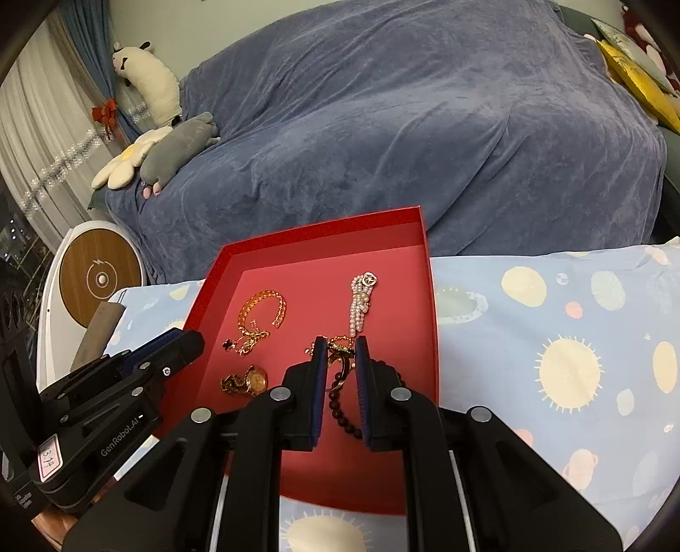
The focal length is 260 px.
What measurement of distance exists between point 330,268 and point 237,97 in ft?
3.977

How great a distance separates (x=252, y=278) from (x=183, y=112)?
149.1cm

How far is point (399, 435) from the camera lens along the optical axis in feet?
0.204

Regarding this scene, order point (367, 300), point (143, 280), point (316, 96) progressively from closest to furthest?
point (367, 300)
point (316, 96)
point (143, 280)

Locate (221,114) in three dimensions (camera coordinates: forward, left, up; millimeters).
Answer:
(1030, 596, 810)

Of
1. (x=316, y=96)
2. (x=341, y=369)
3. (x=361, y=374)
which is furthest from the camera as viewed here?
(x=316, y=96)

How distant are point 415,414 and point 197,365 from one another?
0.255m

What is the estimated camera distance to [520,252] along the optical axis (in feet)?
1.898

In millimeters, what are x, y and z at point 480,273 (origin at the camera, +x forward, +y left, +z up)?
(223, -133, 2)

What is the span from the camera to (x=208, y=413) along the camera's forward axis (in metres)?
0.064

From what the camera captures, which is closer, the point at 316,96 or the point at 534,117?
the point at 534,117

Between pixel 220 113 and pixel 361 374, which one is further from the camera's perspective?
pixel 220 113

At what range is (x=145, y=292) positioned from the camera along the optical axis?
0.407m

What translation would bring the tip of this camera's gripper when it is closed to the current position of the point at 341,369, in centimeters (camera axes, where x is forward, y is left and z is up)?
(7.9, 0.0, -4.1)

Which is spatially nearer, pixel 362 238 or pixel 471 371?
pixel 471 371

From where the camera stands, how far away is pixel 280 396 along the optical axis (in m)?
0.075

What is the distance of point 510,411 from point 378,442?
0.143 meters

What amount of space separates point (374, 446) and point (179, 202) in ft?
3.247

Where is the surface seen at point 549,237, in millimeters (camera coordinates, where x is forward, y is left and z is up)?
(529, -558, 100)

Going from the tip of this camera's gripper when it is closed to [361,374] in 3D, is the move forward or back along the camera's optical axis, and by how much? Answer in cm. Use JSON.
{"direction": "back", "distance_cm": 3.8}

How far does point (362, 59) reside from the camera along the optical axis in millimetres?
700

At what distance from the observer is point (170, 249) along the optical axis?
3.077ft

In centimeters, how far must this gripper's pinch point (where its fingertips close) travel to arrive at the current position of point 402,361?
8.7

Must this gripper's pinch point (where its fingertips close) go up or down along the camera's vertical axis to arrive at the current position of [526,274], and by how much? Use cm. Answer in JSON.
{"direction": "up", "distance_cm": 3.8}

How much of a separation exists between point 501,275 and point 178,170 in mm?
1172

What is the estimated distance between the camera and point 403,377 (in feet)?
0.609

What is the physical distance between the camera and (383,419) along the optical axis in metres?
0.069
